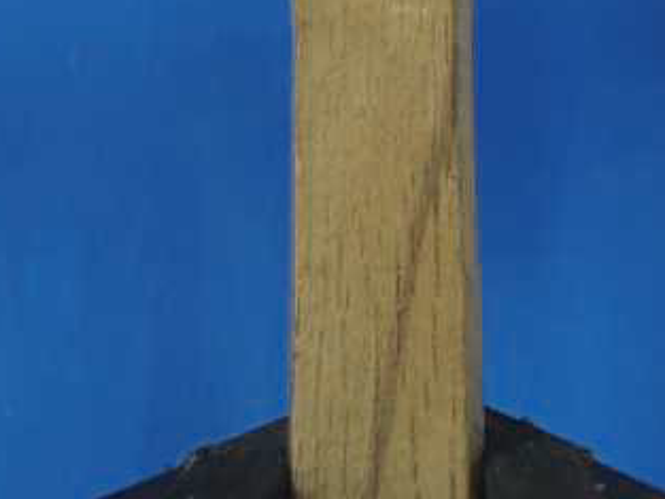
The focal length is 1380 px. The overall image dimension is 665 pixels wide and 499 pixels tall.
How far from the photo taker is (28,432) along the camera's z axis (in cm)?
24.9

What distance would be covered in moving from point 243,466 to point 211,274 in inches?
5.49

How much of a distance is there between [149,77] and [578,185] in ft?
0.279

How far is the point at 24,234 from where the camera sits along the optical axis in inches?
10.31

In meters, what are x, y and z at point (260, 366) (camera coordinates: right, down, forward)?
(-0.013, 0.021, 0.248)

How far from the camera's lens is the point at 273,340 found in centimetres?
24.9

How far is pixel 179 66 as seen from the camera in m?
0.270

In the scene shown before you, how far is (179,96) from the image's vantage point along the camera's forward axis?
0.880ft

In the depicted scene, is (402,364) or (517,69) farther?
(517,69)

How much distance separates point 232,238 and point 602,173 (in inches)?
2.86

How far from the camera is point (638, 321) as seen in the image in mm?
258

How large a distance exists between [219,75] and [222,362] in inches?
2.23

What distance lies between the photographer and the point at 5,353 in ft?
0.837

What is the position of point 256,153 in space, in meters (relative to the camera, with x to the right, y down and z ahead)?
(-0.014, -0.018, 0.262)

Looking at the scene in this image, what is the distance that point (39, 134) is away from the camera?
268 mm

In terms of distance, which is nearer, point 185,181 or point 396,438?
point 396,438

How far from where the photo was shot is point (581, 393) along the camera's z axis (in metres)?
0.255

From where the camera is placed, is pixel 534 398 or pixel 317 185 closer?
pixel 317 185

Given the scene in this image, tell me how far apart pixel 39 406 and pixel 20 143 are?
0.171 feet

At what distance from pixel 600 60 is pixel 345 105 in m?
0.154

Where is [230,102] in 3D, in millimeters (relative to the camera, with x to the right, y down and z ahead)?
(-19, -28, 266)
